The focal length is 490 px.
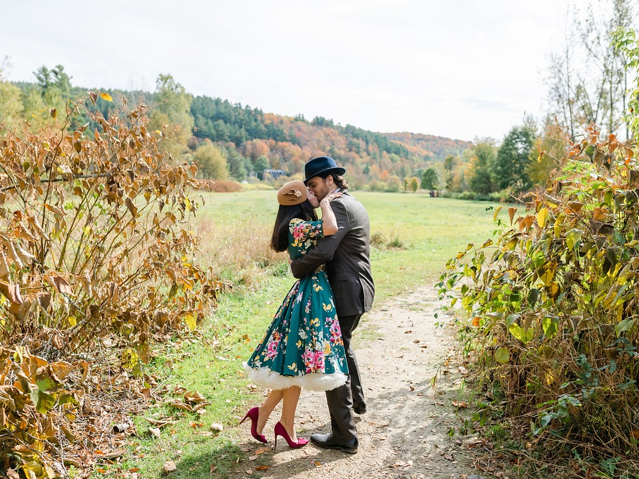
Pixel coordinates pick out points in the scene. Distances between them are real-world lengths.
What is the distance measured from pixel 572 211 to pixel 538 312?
84cm

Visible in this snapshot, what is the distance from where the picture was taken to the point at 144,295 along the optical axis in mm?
5268

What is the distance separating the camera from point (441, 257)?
579 inches

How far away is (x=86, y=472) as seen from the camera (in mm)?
3538

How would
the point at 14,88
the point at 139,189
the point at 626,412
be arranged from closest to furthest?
the point at 626,412
the point at 139,189
the point at 14,88

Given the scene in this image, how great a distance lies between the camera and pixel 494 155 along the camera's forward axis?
59.5 metres

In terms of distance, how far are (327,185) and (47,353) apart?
8.85 feet

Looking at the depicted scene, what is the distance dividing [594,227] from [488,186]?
57891mm

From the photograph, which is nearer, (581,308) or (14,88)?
(581,308)

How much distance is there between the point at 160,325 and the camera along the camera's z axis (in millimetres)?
4854

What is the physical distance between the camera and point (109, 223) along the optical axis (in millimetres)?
4918

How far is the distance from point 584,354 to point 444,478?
1.35 m

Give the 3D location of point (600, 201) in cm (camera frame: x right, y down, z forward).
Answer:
(200, -27, 348)

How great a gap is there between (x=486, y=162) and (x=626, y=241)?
59.5 m

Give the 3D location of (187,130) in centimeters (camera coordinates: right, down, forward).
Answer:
(-1323, -1096, 4851)

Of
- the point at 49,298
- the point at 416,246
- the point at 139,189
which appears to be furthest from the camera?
the point at 416,246

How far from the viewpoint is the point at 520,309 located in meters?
3.81

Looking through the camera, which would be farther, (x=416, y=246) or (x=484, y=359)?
(x=416, y=246)

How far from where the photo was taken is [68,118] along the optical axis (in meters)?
3.99

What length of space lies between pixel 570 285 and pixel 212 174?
176 feet

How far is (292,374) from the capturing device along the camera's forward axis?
360 centimetres

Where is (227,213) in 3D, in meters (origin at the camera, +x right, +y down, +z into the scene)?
(-4.34, -1.25, 23.00)

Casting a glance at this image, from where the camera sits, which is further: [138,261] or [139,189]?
[138,261]
